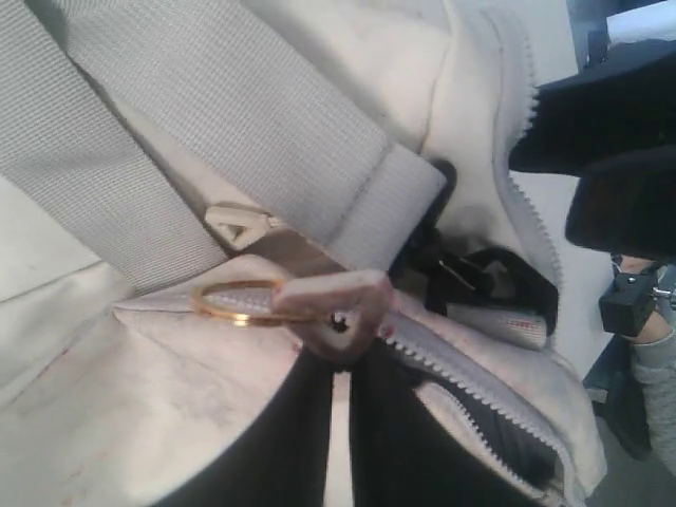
Seen from the camera, pixel <87, 290> lies at a depth of 21.2 centimetres.
From the camera's viewpoint, the closer of pixel <94, 375> and pixel <385, 385> is pixel <385, 385>.
Pixel <107, 446> and pixel <87, 290> sit about 6.0 centimetres from each other.
